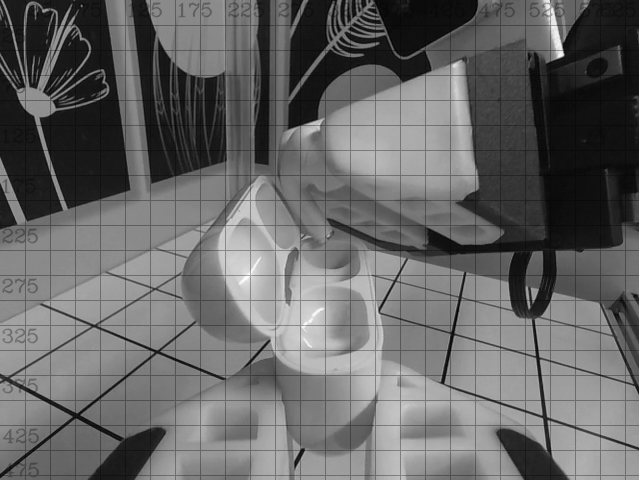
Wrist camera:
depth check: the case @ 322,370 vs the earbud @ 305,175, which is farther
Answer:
earbud
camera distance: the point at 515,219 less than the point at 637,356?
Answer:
yes
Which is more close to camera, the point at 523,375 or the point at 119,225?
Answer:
point at 523,375
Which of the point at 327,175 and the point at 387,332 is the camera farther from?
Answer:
point at 387,332
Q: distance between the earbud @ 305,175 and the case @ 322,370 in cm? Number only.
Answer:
5.5
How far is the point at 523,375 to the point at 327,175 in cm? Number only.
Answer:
44.6
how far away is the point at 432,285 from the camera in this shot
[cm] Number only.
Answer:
62.1
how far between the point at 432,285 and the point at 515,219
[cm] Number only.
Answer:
53.7
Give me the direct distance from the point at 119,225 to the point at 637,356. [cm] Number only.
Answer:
75.6
